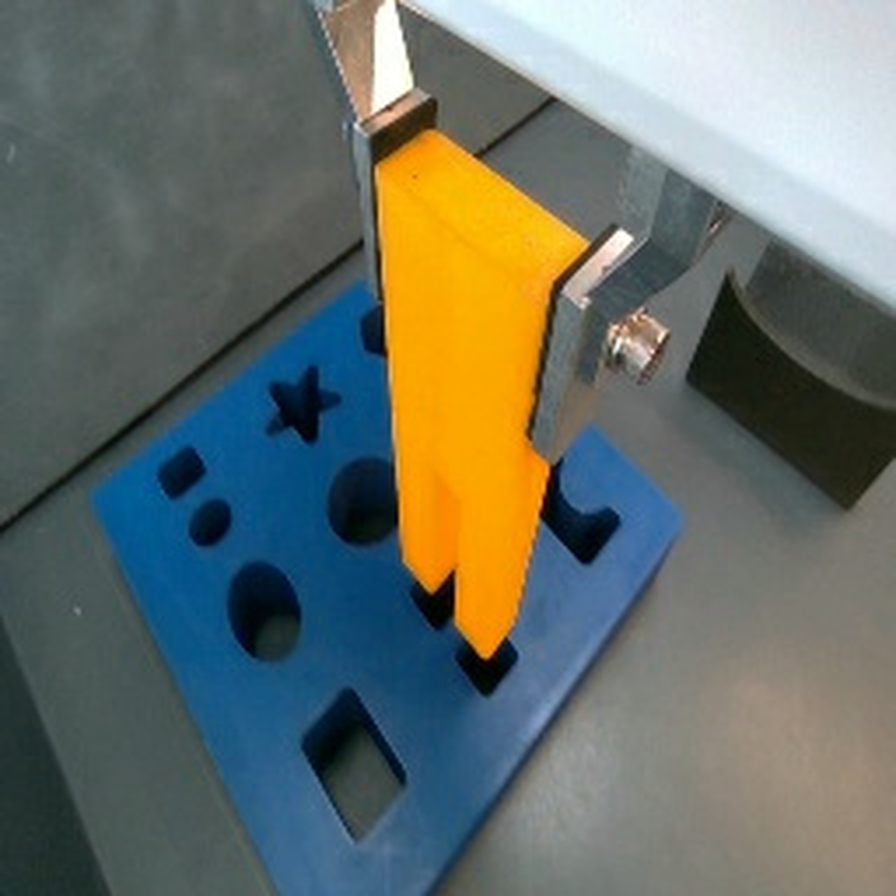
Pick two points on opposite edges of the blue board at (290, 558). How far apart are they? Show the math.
Actual size ~ 23.6 cm
Endpoints: (144, 456), (540, 733)
Size in the image = sqrt((540 - 144)**2 + (733 - 456)**2) = 483 px
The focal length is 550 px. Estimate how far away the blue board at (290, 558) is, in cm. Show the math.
Depth = focal length * actual size / size in the image = 550 * 23.6 / 483 = 26.9 cm
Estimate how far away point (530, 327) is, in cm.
11.9
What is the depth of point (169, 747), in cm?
28.2
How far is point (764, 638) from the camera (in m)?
0.31
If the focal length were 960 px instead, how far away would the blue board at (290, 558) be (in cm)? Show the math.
Depth = focal length * actual size / size in the image = 960 * 23.6 / 483 = 46.9 cm
